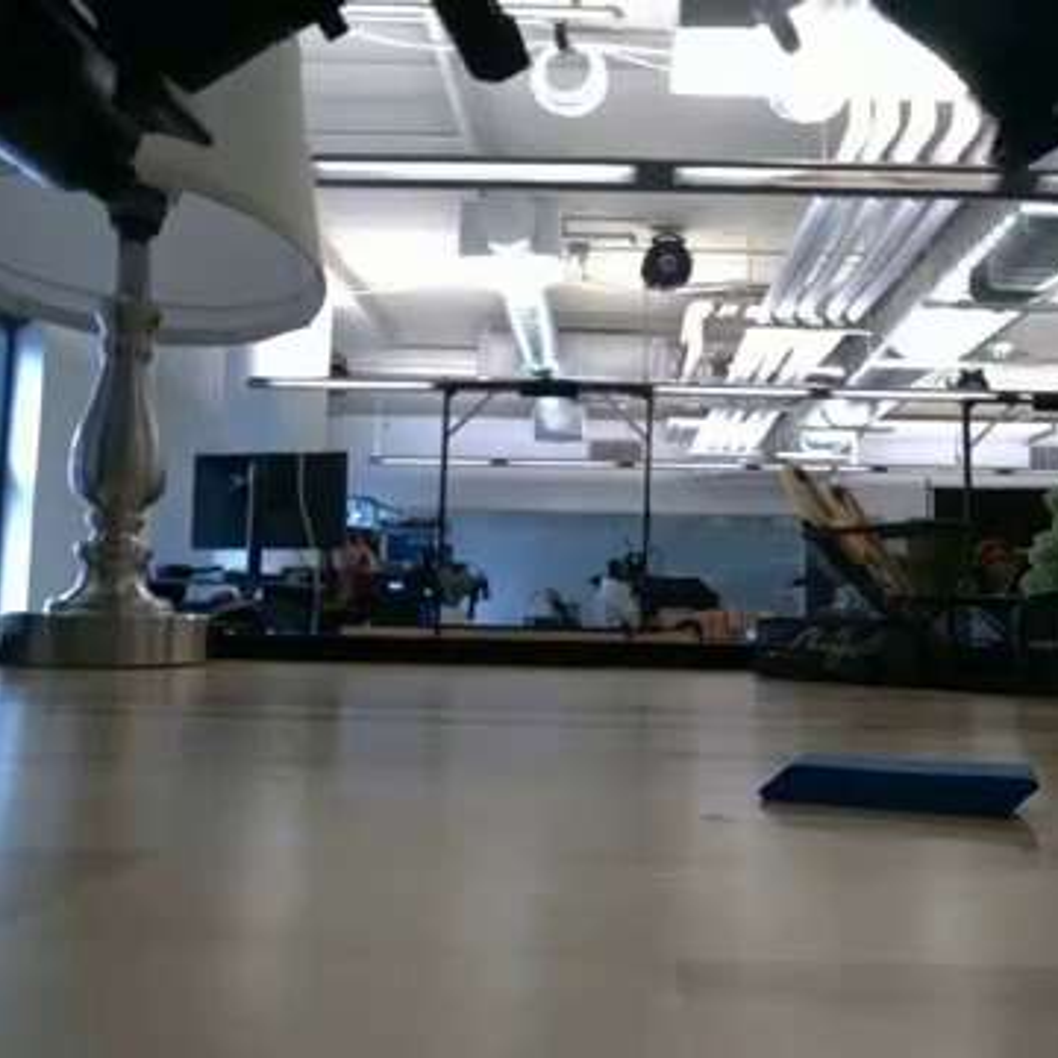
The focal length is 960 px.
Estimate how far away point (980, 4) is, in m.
0.319
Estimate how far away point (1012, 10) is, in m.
0.310
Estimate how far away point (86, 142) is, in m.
0.363
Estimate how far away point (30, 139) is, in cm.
34.7
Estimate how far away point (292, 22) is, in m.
0.360
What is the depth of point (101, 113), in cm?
36.2
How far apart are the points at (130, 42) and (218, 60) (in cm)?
3.0
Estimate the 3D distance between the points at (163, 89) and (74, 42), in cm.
3.8
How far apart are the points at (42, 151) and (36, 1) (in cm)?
5.0
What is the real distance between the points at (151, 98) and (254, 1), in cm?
5.1
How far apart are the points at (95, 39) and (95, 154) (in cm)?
6.6
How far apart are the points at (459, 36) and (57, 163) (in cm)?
16.8
